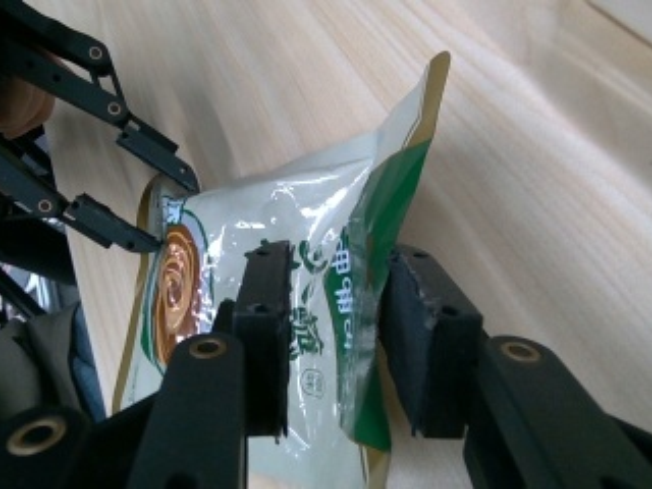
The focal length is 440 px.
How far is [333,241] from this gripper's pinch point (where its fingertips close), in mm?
56

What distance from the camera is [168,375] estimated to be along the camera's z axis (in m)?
0.061

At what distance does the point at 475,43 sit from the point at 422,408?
0.145 meters

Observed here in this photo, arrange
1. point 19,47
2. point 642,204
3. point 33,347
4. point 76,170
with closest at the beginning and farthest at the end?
1. point 642,204
2. point 19,47
3. point 76,170
4. point 33,347

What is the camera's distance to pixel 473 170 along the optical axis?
0.161m

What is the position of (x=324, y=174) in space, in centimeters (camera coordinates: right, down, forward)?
(-0.1, -2.8, 17.8)

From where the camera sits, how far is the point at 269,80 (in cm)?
21.3

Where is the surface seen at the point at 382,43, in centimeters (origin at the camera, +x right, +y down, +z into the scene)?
(2.3, -8.5, 19.0)

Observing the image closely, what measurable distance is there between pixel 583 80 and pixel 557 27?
0.023 meters

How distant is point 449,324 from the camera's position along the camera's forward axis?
0.074 meters

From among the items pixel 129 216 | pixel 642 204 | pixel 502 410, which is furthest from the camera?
pixel 129 216

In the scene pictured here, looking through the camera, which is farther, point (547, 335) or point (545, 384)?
point (547, 335)

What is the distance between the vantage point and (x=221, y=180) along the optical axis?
21.4 centimetres

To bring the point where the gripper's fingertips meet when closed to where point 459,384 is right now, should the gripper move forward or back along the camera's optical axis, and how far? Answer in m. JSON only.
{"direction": "back", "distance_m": 0.036}

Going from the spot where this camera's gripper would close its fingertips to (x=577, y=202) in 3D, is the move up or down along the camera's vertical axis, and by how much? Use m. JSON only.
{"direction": "up", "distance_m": 0.020}

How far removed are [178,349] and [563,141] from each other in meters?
0.140

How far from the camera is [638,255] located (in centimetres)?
13.5

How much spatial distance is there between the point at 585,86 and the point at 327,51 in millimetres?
105

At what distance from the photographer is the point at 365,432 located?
0.112m

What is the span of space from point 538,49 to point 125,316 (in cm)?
21.5

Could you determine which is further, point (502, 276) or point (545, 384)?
point (502, 276)

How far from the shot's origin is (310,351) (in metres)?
0.166

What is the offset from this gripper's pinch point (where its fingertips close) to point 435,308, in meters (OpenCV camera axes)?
(0.018, 0.004, -0.036)

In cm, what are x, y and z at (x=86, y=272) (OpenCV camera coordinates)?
(-13.6, 1.6, 24.1)

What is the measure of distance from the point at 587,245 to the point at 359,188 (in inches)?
3.02

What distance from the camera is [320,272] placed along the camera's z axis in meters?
0.168
